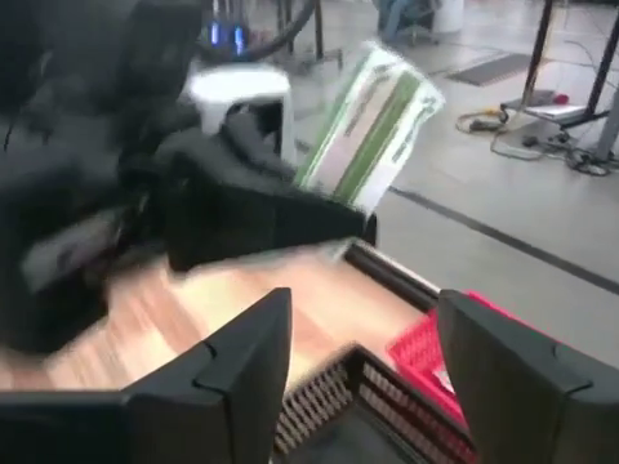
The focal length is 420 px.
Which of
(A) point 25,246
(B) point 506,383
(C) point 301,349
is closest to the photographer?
(B) point 506,383

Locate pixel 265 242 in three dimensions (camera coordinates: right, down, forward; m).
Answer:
(-0.016, 0.004, 0.154)

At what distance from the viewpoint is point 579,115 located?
2.667m

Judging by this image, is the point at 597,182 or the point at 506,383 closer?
the point at 506,383

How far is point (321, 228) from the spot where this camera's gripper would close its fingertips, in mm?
50

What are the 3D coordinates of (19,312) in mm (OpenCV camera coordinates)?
(-88, 25, 130)

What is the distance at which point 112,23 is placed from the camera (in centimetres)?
15.7

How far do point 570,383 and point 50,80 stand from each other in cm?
18.0

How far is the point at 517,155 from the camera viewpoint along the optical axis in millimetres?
2642

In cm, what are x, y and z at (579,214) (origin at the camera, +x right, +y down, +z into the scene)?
(137.6, -8.9, 207.1)

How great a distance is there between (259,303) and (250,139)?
0.537 feet

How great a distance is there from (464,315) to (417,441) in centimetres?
28.0

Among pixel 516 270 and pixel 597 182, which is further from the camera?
pixel 597 182

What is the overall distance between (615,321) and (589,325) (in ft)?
0.330

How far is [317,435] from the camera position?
342 mm

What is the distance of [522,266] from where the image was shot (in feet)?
5.816

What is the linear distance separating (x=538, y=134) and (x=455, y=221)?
50.12 inches

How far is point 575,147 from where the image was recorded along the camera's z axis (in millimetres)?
2617

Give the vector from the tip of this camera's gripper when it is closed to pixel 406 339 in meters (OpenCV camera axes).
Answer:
(0.069, 0.073, 0.246)

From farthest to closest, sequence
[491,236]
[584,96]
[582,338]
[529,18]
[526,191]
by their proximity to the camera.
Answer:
1. [529,18]
2. [584,96]
3. [526,191]
4. [491,236]
5. [582,338]

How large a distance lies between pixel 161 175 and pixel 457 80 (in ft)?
14.073

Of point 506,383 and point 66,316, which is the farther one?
point 66,316

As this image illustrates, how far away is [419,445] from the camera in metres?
0.320

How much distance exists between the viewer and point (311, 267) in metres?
0.525

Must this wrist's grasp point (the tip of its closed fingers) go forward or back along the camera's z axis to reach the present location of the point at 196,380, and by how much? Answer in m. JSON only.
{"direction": "back", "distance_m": 0.047}

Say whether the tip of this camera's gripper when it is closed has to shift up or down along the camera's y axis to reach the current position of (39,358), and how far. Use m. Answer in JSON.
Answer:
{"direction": "down", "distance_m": 0.022}

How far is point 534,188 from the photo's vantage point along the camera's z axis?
2.303 m
